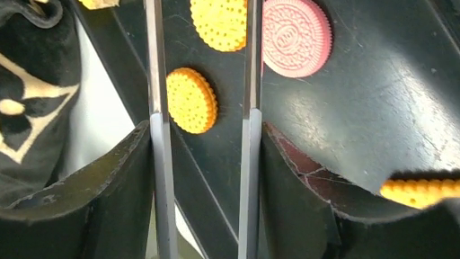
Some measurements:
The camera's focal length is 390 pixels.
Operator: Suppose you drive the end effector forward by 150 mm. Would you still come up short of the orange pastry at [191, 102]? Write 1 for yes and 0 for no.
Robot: 0
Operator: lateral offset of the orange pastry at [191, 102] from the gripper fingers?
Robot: Left by 11 mm.
